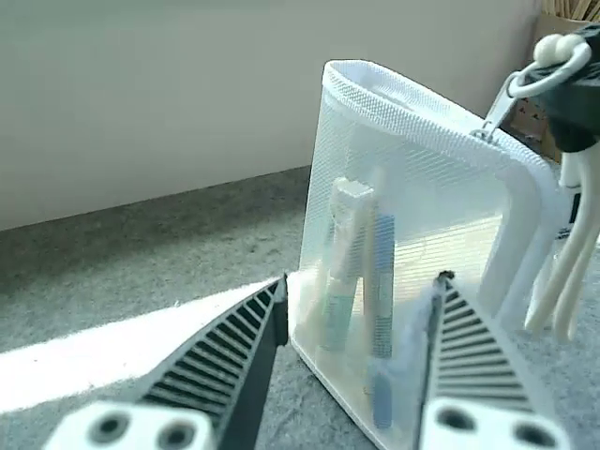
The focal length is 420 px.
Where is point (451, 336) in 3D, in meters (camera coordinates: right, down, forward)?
(0.035, 0.025, 0.099)

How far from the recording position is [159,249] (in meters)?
0.430

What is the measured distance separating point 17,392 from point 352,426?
0.799 feet

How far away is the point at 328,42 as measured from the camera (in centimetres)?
48.1

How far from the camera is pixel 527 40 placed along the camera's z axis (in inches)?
22.77

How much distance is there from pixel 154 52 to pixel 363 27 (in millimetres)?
232

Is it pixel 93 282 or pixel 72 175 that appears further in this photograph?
pixel 72 175

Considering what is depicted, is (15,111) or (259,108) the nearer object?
(15,111)

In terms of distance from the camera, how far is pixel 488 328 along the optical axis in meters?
0.099

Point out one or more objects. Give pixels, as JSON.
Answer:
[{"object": "stationery", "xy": [356, 272]}]

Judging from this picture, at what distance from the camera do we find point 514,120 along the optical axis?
595 mm

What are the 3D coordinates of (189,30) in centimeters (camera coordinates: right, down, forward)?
(-10.9, -19.3, 41.9)

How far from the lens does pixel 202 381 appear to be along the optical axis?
0.088 m

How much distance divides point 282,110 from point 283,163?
74mm

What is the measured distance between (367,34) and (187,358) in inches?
18.98

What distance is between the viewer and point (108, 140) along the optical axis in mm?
453

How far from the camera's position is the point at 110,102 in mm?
432

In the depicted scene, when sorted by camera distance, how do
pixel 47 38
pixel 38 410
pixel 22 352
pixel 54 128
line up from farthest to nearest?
pixel 54 128 → pixel 47 38 → pixel 22 352 → pixel 38 410
